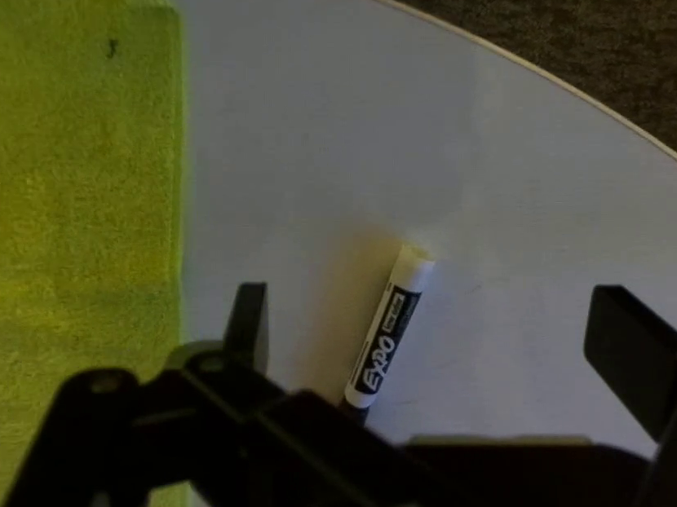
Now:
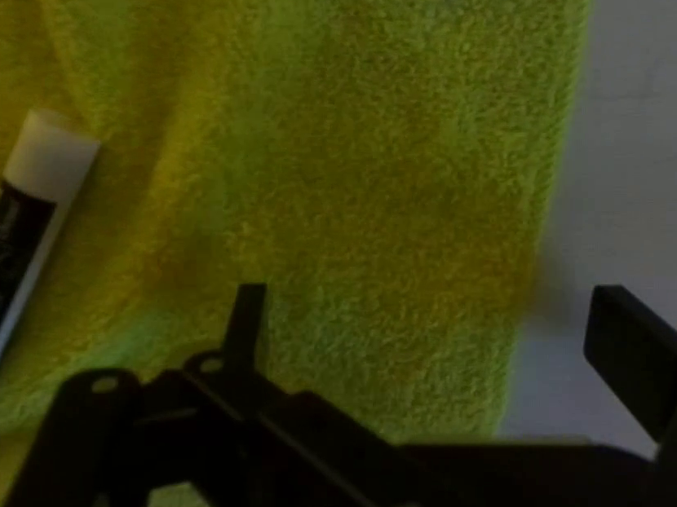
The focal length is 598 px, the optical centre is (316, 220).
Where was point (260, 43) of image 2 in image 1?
[23, 99]
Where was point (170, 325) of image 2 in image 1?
[12, 247]
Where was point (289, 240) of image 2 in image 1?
[62, 198]
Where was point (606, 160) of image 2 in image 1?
[215, 141]
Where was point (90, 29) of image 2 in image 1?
out of view
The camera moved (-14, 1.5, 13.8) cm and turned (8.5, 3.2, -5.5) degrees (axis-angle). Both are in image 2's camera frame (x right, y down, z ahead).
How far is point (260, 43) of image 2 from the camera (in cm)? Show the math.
Same point in image 1: (23, 99)
Lens distortion: small
Without the rotation = (23, 99) rotated by (-8.5, -3.2, 5.5) degrees = (-3, 158)
Shift in x = -3 − 260 = -263 px
Pixels from centre = -3 − 316 = -319 px
Depth = (focal length × move right − pixels from centre × move ahead) / shift = (598 × (-14) − (-319) × 13.8) / (-263) = (-8372 − (-4402.2)) / (-263) = -3969.8 / (-263) = 15.1 cm
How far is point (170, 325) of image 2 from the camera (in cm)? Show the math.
Same point in image 1: (12, 247)
Lens distortion: small
Without the rotation = (12, 247) rotated by (-8.5, -3.2, 5.5) degrees = (-42, 307)
Shift in x = -42 − 170 = -212 px
Pixels from centre = -42 − 316 = -358 px
Depth = (focal length × move right − pixels from centre × move ahead) / shift = (598 × (-14) − (-358) × 13.8) / (-212) = (-8372 − (-4940.4)) / (-212) = -3431.6 / (-212) = 16.2 cm
